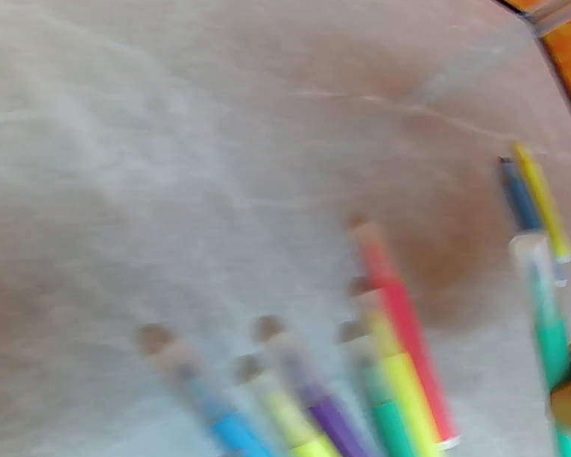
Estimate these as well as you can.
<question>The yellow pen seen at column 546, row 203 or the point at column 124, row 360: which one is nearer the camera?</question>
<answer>The point at column 124, row 360</answer>
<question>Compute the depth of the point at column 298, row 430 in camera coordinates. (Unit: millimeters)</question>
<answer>205 millimeters</answer>
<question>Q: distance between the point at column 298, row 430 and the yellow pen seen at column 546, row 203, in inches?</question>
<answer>13.0 inches</answer>
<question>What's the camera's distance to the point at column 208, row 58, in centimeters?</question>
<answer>26.5 centimeters</answer>
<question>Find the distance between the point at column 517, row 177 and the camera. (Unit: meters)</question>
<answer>0.399 meters</answer>
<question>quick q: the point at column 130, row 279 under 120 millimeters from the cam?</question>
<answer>No</answer>
